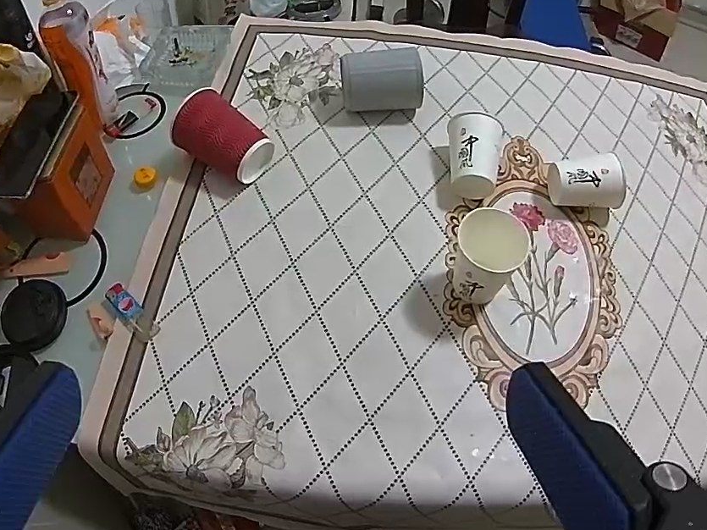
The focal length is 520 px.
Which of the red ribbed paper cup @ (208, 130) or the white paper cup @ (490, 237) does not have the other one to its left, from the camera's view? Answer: the red ribbed paper cup
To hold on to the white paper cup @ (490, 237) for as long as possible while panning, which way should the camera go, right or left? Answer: right
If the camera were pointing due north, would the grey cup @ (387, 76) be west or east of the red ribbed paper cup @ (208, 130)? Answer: east
